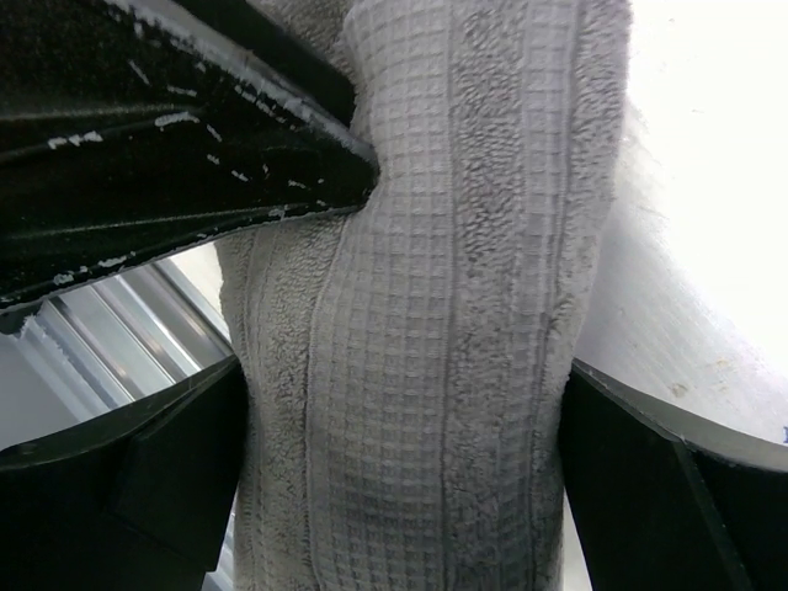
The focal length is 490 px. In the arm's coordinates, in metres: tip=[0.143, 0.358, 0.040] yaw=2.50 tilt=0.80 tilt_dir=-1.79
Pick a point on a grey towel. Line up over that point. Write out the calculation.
Grey towel: at (431, 246)
Going straight down, the gripper lands at: (399, 361)
Error right in the image ≈ 0.026 m
Error up in the image ≈ 0.038 m
Image right, in the arm's axes = (cos(yaw), sin(yaw)) = (cos(2.50), sin(2.50)) = (-0.801, 0.598)
Image up, in the arm's axes = (-sin(yaw), cos(yaw)) = (-0.598, -0.801)
Move = error right × image right + error up × image up = 0.026 × (-0.801, 0.598) + 0.038 × (-0.598, -0.801) = (-0.044, -0.015) m
Target = tip + move = (0.143, 0.358) + (-0.044, -0.015) = (0.099, 0.343) m
Length of the move = √((-0.044)² + (-0.015)²) = 0.046 m
Lined up already (within 0.02 m)? 0.046 ≥ 0.02, so no
